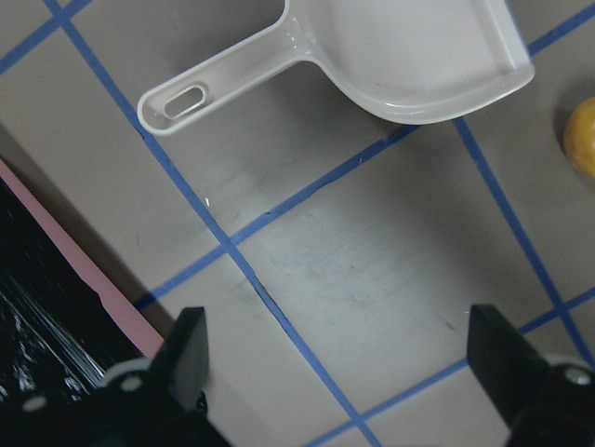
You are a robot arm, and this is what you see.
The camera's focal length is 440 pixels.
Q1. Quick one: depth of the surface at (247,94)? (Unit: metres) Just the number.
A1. 0.384

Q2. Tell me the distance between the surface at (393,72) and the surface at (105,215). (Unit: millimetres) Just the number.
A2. 292

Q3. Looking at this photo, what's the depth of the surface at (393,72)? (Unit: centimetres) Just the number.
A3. 37.1

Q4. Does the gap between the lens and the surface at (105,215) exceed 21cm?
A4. Yes.

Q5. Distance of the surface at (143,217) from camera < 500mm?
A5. Yes.

